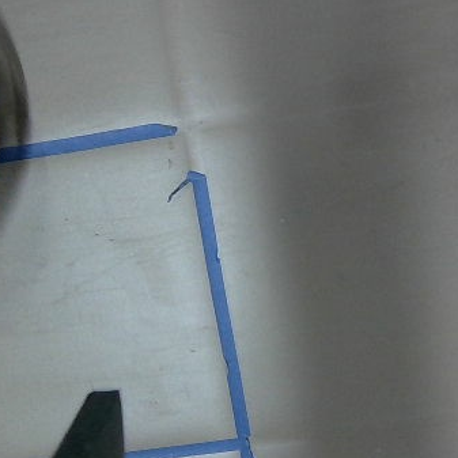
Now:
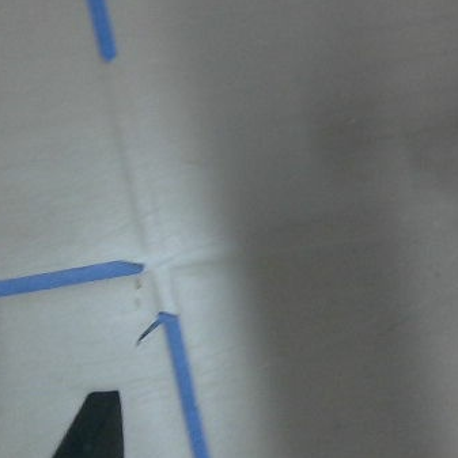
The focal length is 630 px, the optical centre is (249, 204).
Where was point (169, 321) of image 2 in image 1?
[197, 179]
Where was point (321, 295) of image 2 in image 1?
[334, 157]
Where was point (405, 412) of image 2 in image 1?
[406, 264]
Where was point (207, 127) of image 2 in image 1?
[236, 1]
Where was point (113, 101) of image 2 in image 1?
out of view
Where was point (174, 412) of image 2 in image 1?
[201, 262]
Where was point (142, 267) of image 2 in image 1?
[175, 129]
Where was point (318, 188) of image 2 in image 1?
[334, 58]
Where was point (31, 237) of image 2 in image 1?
[77, 100]
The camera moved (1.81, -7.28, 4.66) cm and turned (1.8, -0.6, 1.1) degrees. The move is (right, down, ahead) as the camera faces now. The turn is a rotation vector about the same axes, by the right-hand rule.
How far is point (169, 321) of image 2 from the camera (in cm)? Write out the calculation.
In image 1: (197, 179)
Lens distortion: small
Without the rotation = (197, 179) rotated by (-1.8, 0.6, -1.1) degrees = (203, 200)
Parallax in y = 200 - 321 = -121 px
Pixels from centre = 200 - 204 = -4 px
Depth = (focal length * move down - pixels from centre * move ahead) / parallax = (630 * (-7.28) - (-4) * 4.66) / (-121) = (-4586.4 - (-18.64)) / (-121) = -4567.76 / (-121) = 37.8 cm
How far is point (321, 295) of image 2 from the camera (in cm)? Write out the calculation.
In image 1: (334, 157)
Lens distortion: small
Without the rotation = (334, 157) rotated by (-1.8, 0.6, -1.1) degrees = (340, 175)
Parallax in y = 175 - 295 = -120 px
Pixels from centre = 175 - 204 = -29 px
Depth = (focal length * move down - pixels from centre * move ahead) / parallax = (630 * (-7.28) - (-29) * 4.66) / (-120) = (-4586.4 - (-135.14)) / (-120) = -4451.26 / (-120) = 37.1 cm
